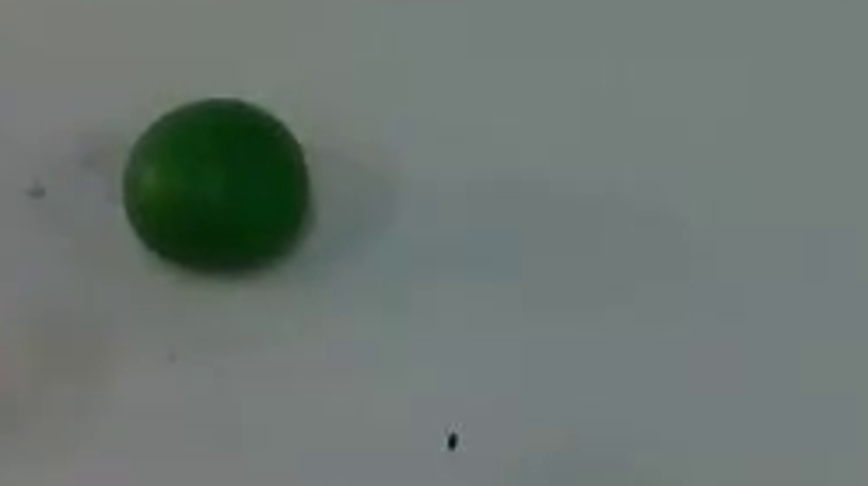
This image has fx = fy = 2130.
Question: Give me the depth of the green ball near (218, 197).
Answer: 507 mm, roughly.

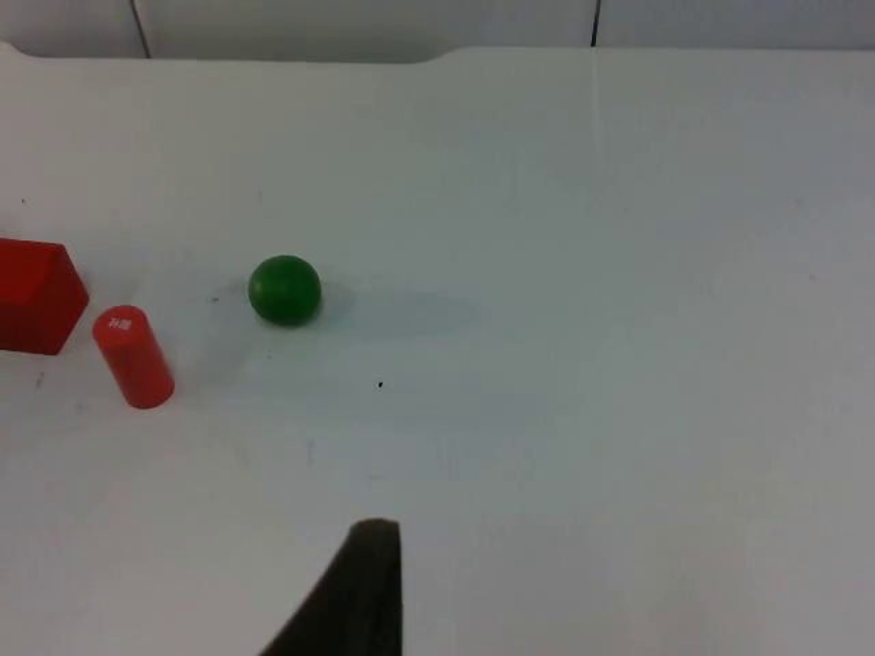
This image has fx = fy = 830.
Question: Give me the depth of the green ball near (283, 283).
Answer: 500 mm, roughly.

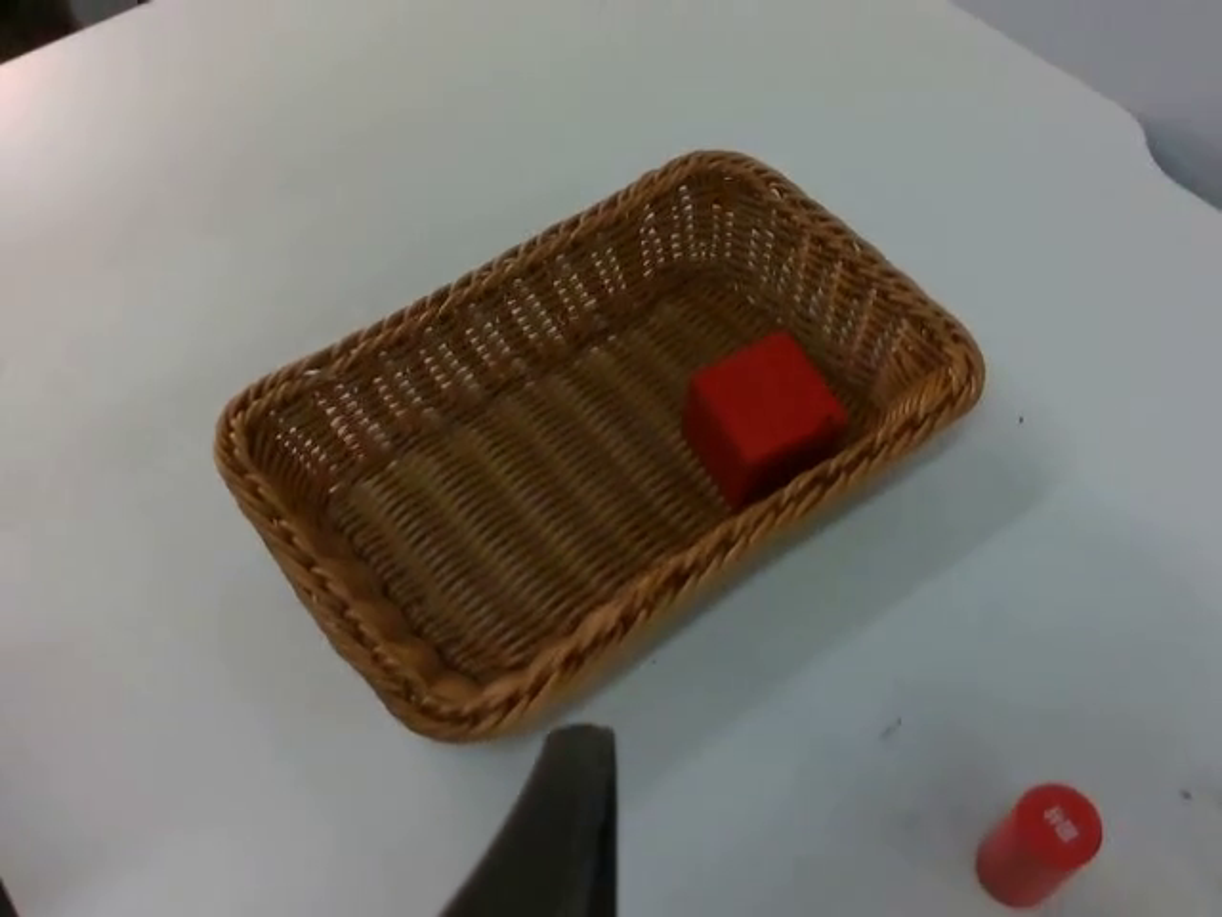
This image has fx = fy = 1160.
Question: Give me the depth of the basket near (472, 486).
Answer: 526 mm, roughly.

